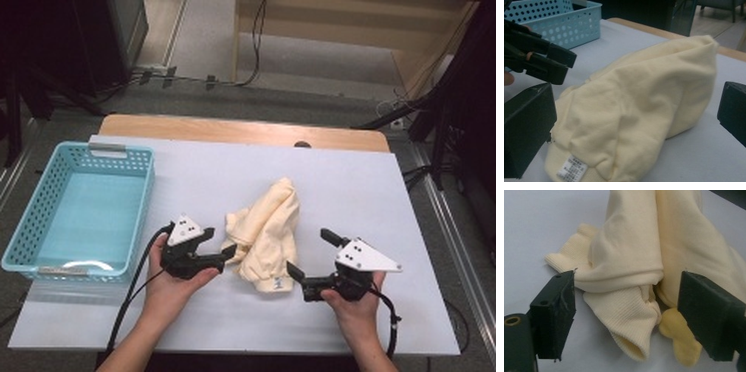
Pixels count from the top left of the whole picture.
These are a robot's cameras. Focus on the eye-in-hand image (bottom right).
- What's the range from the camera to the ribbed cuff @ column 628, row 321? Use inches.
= 5.2
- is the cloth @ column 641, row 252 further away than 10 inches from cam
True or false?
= False.
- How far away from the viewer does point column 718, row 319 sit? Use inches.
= 2.9
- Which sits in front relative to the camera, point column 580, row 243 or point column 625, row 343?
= point column 625, row 343
